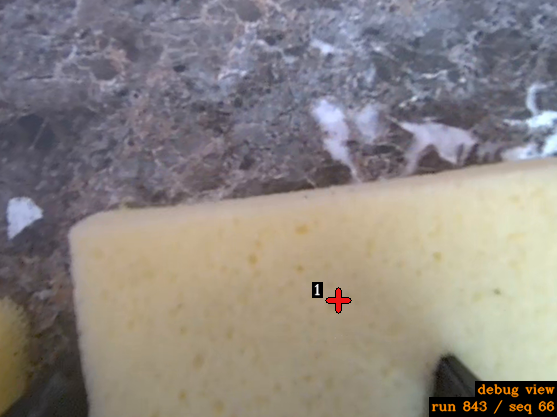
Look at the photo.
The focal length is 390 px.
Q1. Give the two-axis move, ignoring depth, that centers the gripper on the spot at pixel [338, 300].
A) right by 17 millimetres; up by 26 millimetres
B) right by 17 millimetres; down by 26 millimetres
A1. A)

